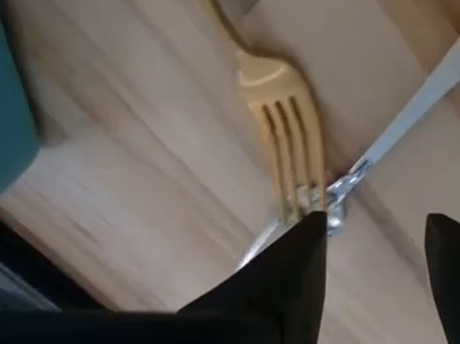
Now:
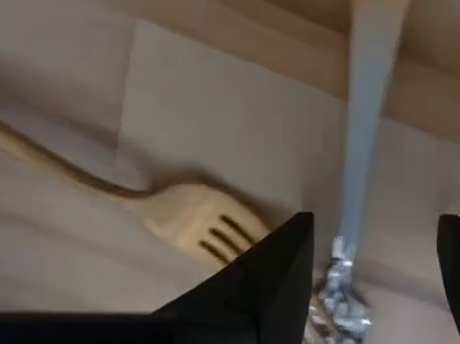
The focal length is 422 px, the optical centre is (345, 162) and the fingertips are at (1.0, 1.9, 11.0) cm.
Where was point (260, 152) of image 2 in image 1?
[345, 69]
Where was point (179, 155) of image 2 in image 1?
[290, 38]
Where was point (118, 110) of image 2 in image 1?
out of view
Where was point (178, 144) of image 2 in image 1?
[295, 31]
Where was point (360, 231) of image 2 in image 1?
[376, 162]
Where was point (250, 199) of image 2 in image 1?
[317, 95]
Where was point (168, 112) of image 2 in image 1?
[304, 6]
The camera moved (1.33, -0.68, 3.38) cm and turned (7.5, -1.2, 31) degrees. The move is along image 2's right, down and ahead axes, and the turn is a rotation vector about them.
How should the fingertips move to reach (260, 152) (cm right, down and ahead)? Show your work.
Match in image 1: (345, 69)
Lens distortion: small
With the camera's turn undone = (345, 69) rotated by (-7.5, 1.2, -31) degrees = (321, 134)
Disparity in x = 321 - 260 = 61 px
Pixels from centre = 321 - 345 = -24 px
Depth = (focal length × move right - pixels from centre × move ahead) / disparity = (422 × 1.33 - (-24) × 3.38) / 61 = (561.26 - (-81.12)) / 61 = 642.38 / 61 = 10.5 cm
Right of the camera = (x - centre x) × depth / focal length = (260 - 345) × 10.5 / 422 = -2.1 cm
Down from the camera = (y - centre y) × depth / focal length = (152 - 162) × 10.5 / 422 = -0.2 cm
Offset = (right, down, depth) - fingertips = (-2.1, -0.2, 10.5) - (1.0, 1.9, 11.0) = (-3.1, -2.1, -0.5) cm
Between the fingers? no
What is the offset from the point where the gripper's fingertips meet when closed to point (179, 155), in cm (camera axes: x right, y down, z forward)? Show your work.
Match in image 1: (290, 38)
Lens distortion: small
With the camera's turn undone = (290, 38) rotated by (-7.5, 1.2, -31) degrees = (260, 136)
Disparity in x = 260 - 179 = 81 px
Pixels from centre = 260 - 345 = -85 px
Depth = (focal length × move right - pixels from centre × move ahead) / disparity = (422 × 1.33 - (-85) × 3.38) / 81 = (561.26 - (-287.3)) / 81 = 848.56 / 81 = 10.5 cm
Right of the camera = (x - centre x) × depth / focal length = (179 - 345) × 10.5 / 422 = -4.1 cm
Down from the camera = (y - centre y) × depth / focal length = (155 - 162) × 10.5 / 422 = -0.2 cm
Offset = (right, down, depth) - fingertips = (-4.1, -0.2, 10.5) - (1.0, 1.9, 11.0) = (-5.1, -2.1, -0.5) cm
Between the fingers? no
